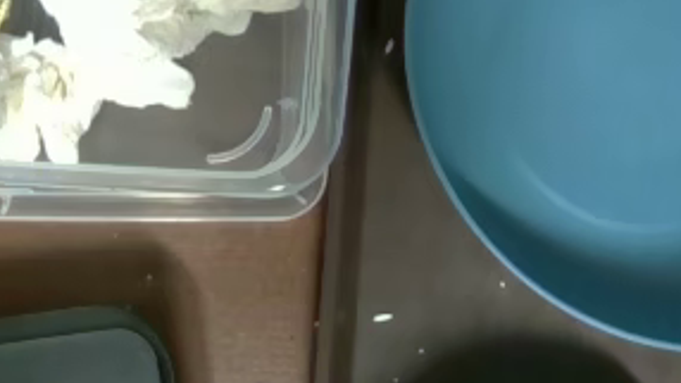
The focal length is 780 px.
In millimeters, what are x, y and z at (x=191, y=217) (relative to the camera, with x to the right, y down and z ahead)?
(-57, 10, 291)

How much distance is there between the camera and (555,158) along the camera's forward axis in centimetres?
30.5

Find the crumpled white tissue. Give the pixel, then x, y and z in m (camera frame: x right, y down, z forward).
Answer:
(127, 27), at (-0.071, -0.055, 0.253)

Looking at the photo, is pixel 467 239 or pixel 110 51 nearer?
pixel 110 51

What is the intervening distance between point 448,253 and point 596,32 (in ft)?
0.350

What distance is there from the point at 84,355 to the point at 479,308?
149 mm

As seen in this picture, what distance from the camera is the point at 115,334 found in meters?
0.283

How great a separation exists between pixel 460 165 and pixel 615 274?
0.232 feet

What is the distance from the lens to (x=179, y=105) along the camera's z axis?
0.288 meters

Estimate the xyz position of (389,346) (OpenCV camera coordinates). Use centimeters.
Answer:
(1.8, 5.8, 29.1)

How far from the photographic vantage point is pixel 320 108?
0.646 ft

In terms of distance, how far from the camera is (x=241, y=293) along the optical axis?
11.46 inches

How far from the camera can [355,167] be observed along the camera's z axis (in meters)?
0.298

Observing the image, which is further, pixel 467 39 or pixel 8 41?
pixel 467 39

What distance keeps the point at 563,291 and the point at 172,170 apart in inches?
5.64

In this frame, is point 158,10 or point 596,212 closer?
point 158,10

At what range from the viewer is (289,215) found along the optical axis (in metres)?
0.294

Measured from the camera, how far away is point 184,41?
269 mm
